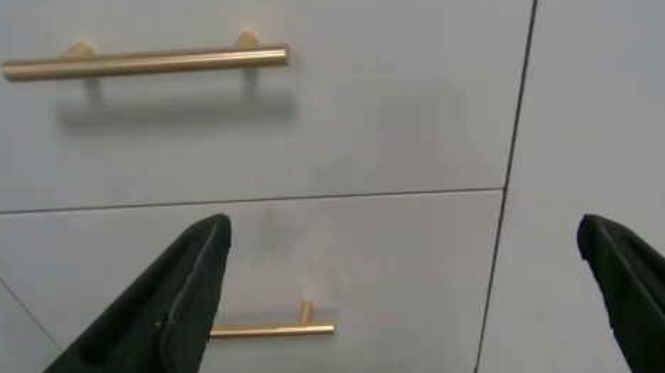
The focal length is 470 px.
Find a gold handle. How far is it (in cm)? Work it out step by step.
Position in the image: (77, 65)
Endpoints: (1, 64), (288, 47)
Size in the image = sqrt((288 - 1)^2 + (64 - 47)^2) = 288 px
Physical size ≈ 15.5 cm
Distance = focal length * physical size / size in the image = 470 * 15.5 / 288 = 25.3 cm
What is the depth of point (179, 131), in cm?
30.6
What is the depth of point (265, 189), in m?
0.343
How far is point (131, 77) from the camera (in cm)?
28.0
